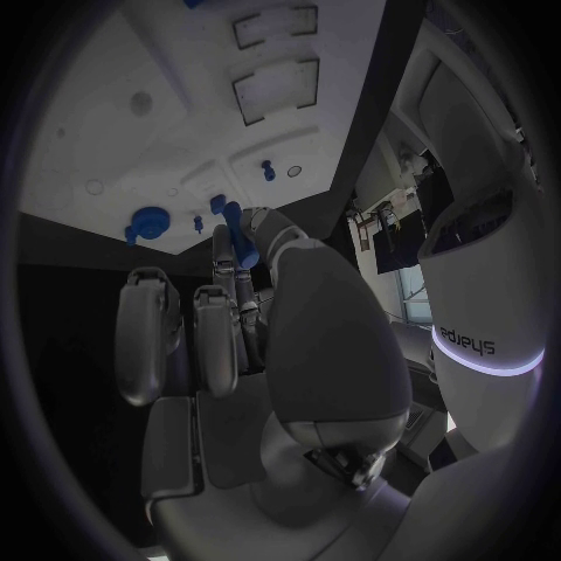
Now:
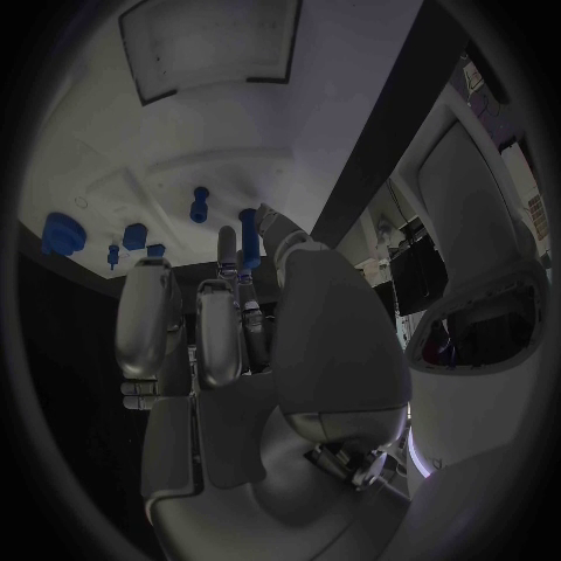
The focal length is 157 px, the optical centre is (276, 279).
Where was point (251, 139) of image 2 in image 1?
[295, 128]
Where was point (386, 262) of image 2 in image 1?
[413, 190]
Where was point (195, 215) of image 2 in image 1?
[268, 176]
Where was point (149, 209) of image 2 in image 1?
[229, 182]
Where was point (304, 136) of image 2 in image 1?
[323, 118]
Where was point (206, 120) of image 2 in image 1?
[270, 124]
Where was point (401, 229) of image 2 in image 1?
[422, 155]
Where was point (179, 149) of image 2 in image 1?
[253, 141]
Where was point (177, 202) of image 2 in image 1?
[249, 173]
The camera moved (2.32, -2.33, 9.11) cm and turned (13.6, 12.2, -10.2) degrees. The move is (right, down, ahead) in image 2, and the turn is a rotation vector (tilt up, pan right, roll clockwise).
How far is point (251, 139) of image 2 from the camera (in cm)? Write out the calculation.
In image 1: (295, 128)
Lens distortion: too large to triangulate
Depth by eye ≈ 8.6 cm
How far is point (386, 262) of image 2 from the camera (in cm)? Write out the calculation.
In image 1: (413, 190)
Lens distortion: too large to triangulate
Depth by eye ≈ 113.9 cm
